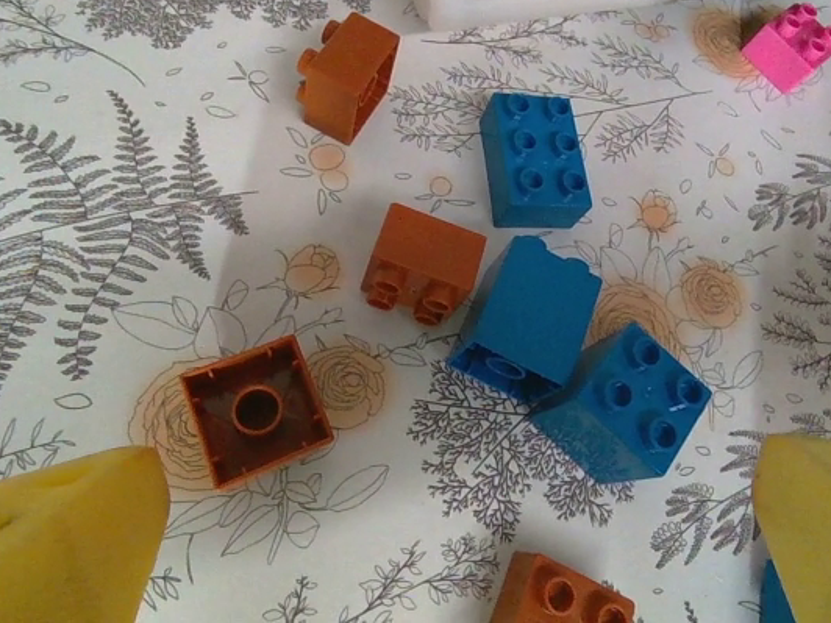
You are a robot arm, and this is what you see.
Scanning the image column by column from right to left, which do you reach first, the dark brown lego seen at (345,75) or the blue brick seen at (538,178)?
The blue brick.
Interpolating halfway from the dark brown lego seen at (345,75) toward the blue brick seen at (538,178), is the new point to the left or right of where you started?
Right.
